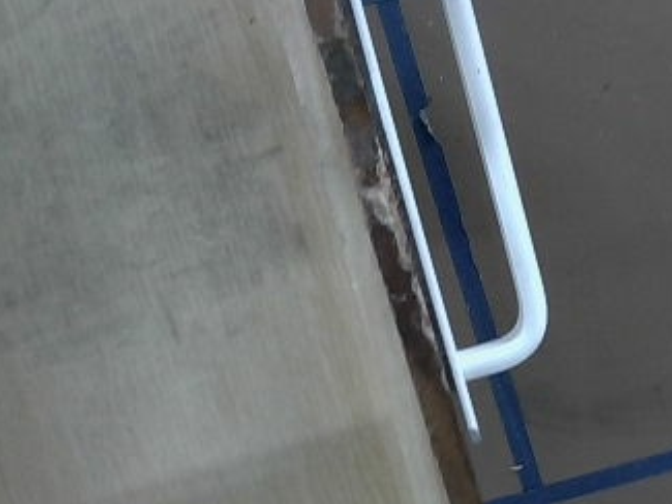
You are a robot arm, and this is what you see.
farther item, the point at (189, 63) vs the point at (542, 248): The point at (542, 248).
the point at (160, 172) depth estimate: 32.3 cm.
lens-to-point at (278, 170) distance: 32.0 cm.
sensor-to-point at (598, 91) distance: 41.2 cm.
depth of the point at (606, 42): 40.9 cm.
the point at (336, 131) range from camera: 28.0 cm.
d(the point at (278, 170), the point at (160, 172)): 3.8 cm.
